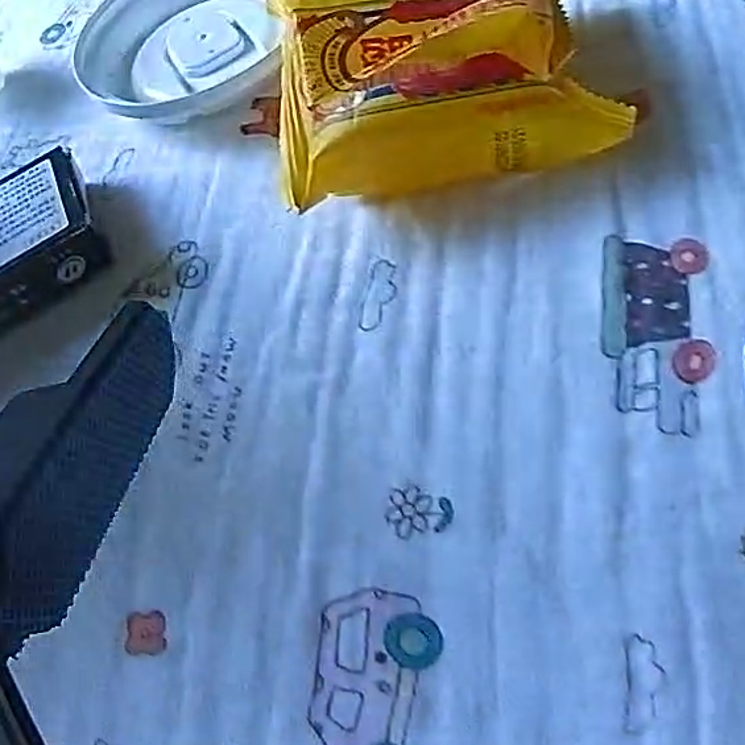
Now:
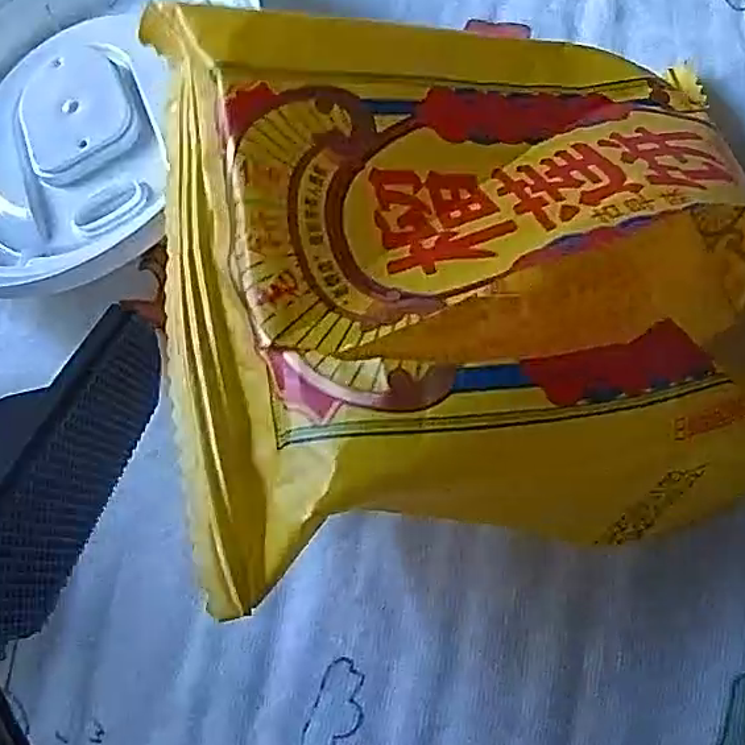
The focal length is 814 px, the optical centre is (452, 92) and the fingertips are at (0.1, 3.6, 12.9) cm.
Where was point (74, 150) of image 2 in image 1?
[206, 55]
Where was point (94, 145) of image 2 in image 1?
[218, 51]
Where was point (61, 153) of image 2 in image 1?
[198, 58]
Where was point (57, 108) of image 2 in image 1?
[193, 39]
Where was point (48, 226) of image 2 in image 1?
[190, 92]
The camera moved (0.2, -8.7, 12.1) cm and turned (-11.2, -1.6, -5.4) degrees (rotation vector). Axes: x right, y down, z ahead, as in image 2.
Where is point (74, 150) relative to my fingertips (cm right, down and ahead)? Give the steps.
Match in image 1: (206, 55)
Lens distortion: large, but it has little effect on this depth
Without the rotation = (206, 55) rotated by (11.2, 1.6, 5.4) degrees = (236, -130)
Disparity in y = -130 − 150 = -280 px
Pixels from centre = -130 − 92 = -222 px
Depth = (focal length × move down − pixels from centre × move ahead) ÷ disparity = (814 × (-8.7) − (-222) × 12.1) ÷ (-280) = (-7081.8 − (-2686.2)) ÷ (-280) = -4395.6 ÷ (-280) = 15.7 cm
Right of the camera ≈ -7.9 cm
Down from the camera ≈ 1.2 cm
From the fingertips = (right, down, depth) − fingertips = (-7.9, 1.2, 15.7) − (0.1, 3.6, 12.9) = (-8.0, -2.4, 2.8) cm
Is that point where the fingertips would close? no
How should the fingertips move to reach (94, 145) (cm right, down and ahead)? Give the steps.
Match in image 1: (218, 51)
Lens distortion: large, but it has little effect on this depth
Without the rotation = (218, 51) rotated by (11.2, 1.6, 5.4) degrees = (248, -133)
Disparity in y = -133 − 145 = -278 px
Pixels from centre = -133 − 92 = -225 px
Depth = (focal length × move down − pixels from centre × move ahead) ÷ disparity = (814 × (-8.7) − (-225) × 12.1) ÷ (-278) = (-7081.8 − (-2722.5)) ÷ (-278) = -4359.3 ÷ (-278) = 15.7 cm
Right of the camera ≈ -7.4 cm
Down from the camera ≈ 1.1 cm
From the fingertips = (right, down, depth) − fingertips = (-7.4, 1.1, 15.7) − (0.1, 3.6, 12.9) = (-7.5, -2.5, 2.8) cm
Is that point where the fingertips would close? no
